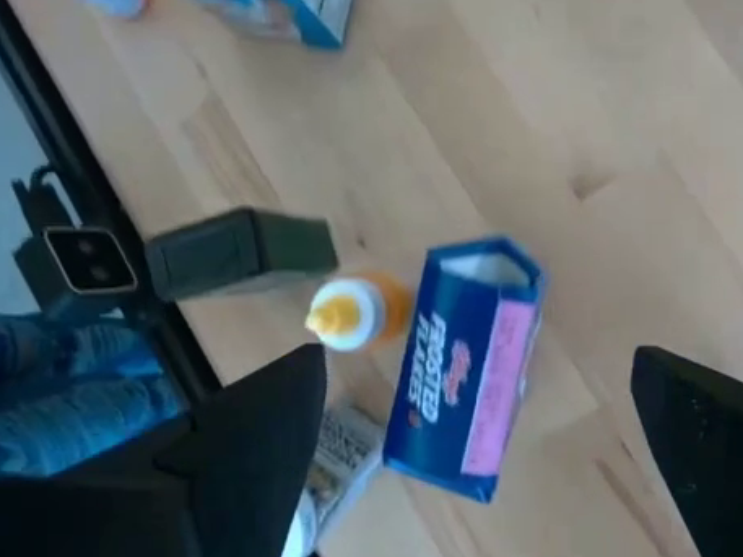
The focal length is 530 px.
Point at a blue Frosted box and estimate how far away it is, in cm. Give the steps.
Location: (482, 288)
Opposite edges: (437, 484), (495, 238)
Apparent span = √((495 - 437)² + (484 - 238)²) = 253 px
True span ≈ 7.8 cm
Distance from the camera = focal length · true span / apparent span = 530 · 7.8 / 253 = 16.3 cm
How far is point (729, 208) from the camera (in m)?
0.257
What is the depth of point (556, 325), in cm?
27.7
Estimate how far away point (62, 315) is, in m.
0.285
